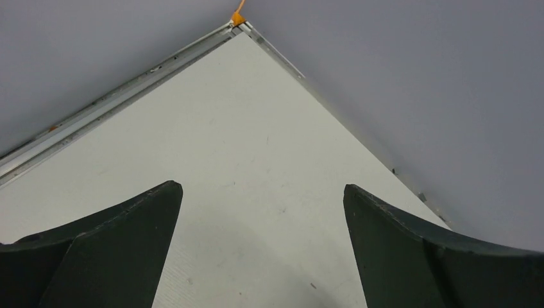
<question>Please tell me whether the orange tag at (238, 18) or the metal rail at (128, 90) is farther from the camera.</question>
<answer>The orange tag</answer>
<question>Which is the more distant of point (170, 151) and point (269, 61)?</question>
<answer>Point (269, 61)</answer>
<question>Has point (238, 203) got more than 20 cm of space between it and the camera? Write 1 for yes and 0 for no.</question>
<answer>1</answer>
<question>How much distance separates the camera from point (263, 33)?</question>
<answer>About 65.6 cm</answer>
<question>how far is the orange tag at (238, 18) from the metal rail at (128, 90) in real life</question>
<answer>About 33.6 cm</answer>
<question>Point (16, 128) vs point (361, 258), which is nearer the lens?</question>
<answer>Point (361, 258)</answer>
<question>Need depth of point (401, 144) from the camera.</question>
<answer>About 66.7 cm</answer>
